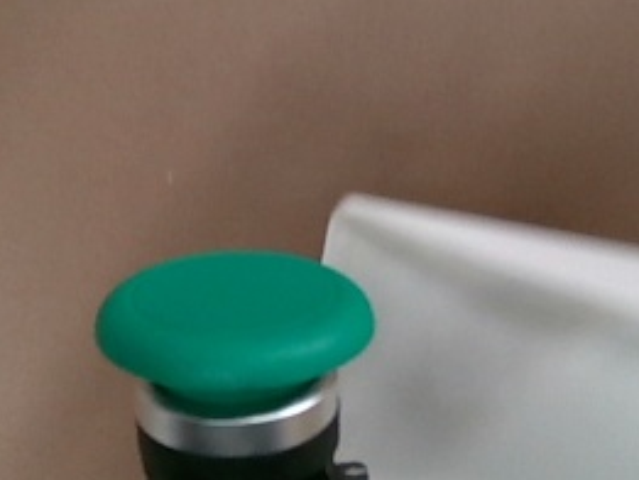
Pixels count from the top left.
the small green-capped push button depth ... 12.8cm
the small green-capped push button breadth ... 3.8cm
